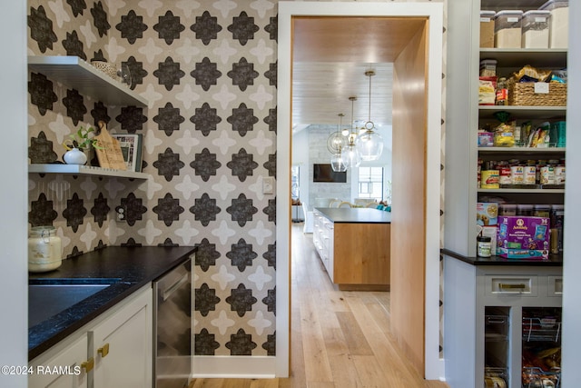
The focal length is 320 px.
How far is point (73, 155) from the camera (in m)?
1.451
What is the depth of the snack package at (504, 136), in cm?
187.9
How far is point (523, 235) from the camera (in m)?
1.800
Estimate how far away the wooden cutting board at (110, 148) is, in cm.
180.6
